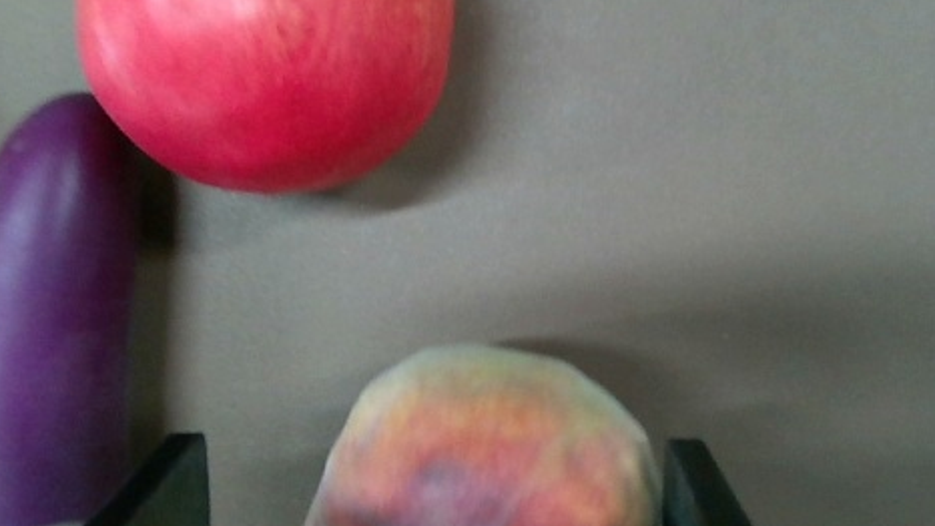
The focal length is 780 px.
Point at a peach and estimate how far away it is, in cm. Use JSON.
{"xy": [484, 462], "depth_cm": 13.6}
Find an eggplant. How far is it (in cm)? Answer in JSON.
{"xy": [31, 402], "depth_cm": 16.9}
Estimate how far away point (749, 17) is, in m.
0.191
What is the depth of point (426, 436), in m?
0.140
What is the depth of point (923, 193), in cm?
18.5
